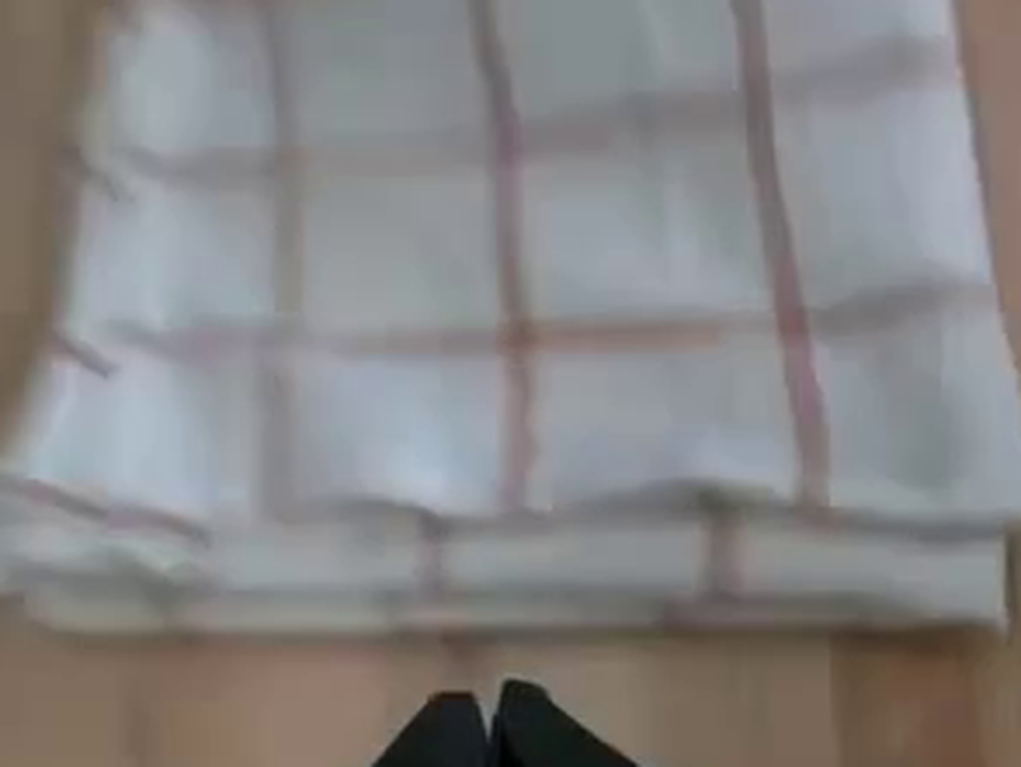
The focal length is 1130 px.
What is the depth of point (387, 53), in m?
0.329
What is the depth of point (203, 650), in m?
0.301
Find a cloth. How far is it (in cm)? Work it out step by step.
Pixel: (529, 355)
Edges: (67, 277), (991, 277)
Apparent size = 991 − 67 = 924 px
True size ≈ 25.5 cm
Distance = focal length × true size / apparent size = 1130 × 25.5 / 924 = 31.2 cm
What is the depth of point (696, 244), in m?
0.280
